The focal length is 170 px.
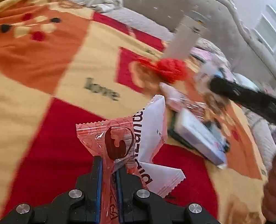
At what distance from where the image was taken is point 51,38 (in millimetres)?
277

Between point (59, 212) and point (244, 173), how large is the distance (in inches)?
15.67

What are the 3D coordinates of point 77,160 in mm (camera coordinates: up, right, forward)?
(-50, -62, 162)

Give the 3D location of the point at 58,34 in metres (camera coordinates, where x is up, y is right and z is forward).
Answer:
(0.163, -0.155, 0.296)

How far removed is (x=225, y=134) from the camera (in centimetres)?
37.6

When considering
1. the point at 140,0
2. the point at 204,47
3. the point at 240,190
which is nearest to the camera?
the point at 240,190

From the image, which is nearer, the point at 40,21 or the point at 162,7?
the point at 40,21

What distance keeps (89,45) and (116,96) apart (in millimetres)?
149

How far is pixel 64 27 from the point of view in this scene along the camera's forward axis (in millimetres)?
324

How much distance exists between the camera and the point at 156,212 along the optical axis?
0.063 m

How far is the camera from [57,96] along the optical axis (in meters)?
0.203

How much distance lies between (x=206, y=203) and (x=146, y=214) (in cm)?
18.7

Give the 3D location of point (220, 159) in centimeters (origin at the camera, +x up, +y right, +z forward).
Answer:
(-7.7, 14.6, 25.9)

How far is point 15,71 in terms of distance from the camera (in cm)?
18.8

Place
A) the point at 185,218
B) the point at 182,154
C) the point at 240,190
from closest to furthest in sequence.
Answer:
the point at 185,218 → the point at 182,154 → the point at 240,190

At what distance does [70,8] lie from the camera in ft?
1.484

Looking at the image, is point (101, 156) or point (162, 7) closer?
point (101, 156)

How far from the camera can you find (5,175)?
0.111 meters

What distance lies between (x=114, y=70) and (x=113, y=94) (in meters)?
0.070

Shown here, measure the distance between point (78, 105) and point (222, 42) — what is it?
5.829 feet

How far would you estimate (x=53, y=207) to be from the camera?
2.32 inches

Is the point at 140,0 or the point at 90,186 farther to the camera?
the point at 140,0
